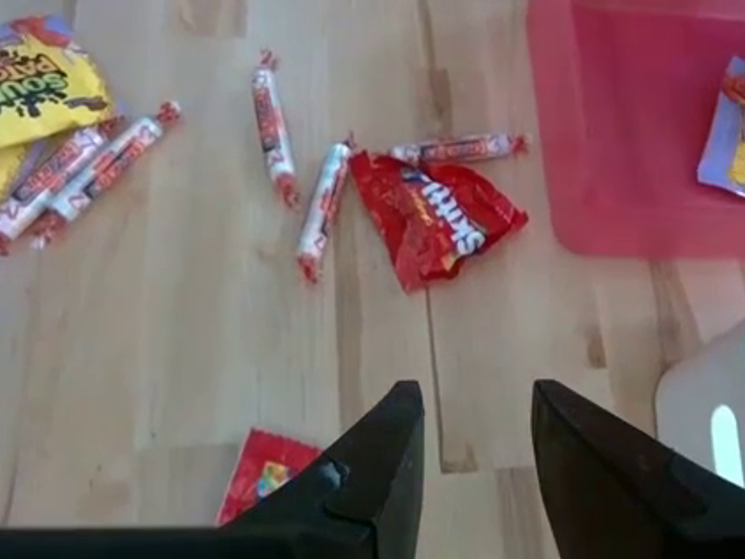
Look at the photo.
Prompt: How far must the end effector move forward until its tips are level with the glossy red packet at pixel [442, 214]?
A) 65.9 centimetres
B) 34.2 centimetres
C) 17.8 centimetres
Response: C

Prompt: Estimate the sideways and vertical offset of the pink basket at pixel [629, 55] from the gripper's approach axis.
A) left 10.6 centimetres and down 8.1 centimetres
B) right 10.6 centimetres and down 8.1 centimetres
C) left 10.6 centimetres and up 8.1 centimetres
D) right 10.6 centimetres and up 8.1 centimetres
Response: D

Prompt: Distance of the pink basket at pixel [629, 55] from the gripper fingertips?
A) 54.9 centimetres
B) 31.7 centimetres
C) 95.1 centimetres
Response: B

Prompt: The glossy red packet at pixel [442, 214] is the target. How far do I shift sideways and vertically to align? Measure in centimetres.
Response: Left 0.9 centimetres and up 0.4 centimetres.

